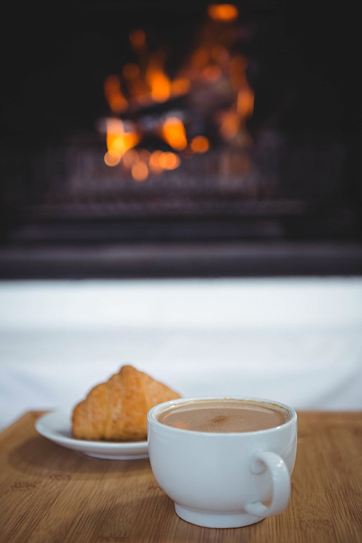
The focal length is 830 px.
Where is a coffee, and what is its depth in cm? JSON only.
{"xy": [224, 416], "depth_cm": 57.5}
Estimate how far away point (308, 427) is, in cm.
73.1
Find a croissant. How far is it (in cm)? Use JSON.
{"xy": [119, 406], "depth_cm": 66.1}
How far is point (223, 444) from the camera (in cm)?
52.0
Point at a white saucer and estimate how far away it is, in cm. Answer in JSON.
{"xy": [93, 449], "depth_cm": 62.8}
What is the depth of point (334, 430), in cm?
72.2
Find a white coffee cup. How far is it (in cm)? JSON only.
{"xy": [223, 468], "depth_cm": 51.9}
